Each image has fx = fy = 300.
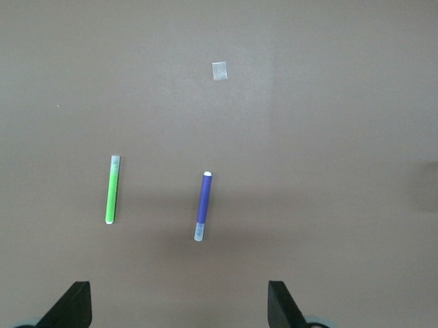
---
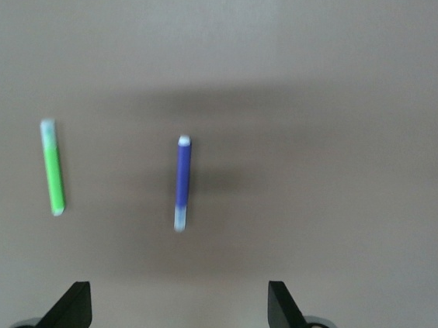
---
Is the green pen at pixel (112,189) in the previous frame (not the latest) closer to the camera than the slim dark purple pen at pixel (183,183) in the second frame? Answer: no
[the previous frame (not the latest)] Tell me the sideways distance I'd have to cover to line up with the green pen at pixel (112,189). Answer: 15.2 cm left
